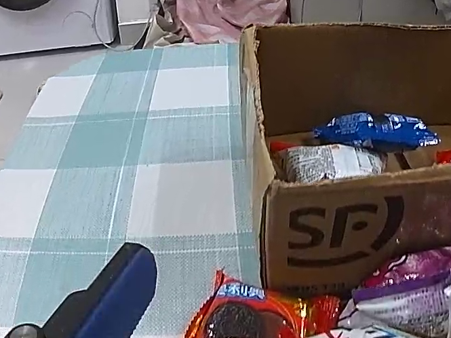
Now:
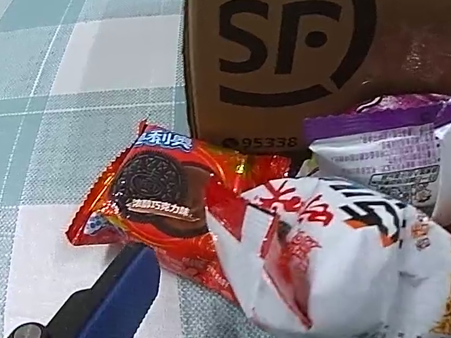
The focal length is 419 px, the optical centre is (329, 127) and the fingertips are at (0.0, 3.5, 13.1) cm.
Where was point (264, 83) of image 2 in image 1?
[321, 253]
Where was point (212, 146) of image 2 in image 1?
[280, 295]
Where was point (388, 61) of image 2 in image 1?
[413, 230]
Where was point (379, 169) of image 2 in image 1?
[406, 316]
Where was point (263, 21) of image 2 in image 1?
[321, 219]
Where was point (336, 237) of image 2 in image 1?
out of view
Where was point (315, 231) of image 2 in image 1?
out of view
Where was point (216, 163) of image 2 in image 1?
[285, 309]
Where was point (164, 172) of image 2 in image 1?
[245, 317]
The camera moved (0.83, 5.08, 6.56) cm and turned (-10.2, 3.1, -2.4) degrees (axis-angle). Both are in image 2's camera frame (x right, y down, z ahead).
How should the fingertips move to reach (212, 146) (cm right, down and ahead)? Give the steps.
Same point in image 1: (280, 295)
Lens distortion: too large to triangulate
Estimated depth ~ 20.2 cm
Right of the camera ~ -5.8 cm
Down from the camera ~ 0.9 cm
From the fingertips = (right, down, depth) - fingertips = (-5.8, 0.9, 20.2) - (0.0, 3.5, 13.1) = (-5.8, -2.6, 7.1) cm
Between the fingers? no
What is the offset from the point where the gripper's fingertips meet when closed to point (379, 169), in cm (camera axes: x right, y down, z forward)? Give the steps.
Same point in image 1: (406, 316)
Lens distortion: too large to triangulate
Estimated depth ~ 16.0 cm
Right of the camera = (x - centre x) * depth / focal length = (379 - 329) * 16.0 / 419 = 1.9 cm
Down from the camera = (y - centre y) * depth / focal length = (169 - 127) * 16.0 / 419 = 1.6 cm
From the fingertips = (right, down, depth) - fingertips = (1.9, 1.6, 16.0) - (0.0, 3.5, 13.1) = (1.9, -1.9, 2.9) cm
Between the fingers? no
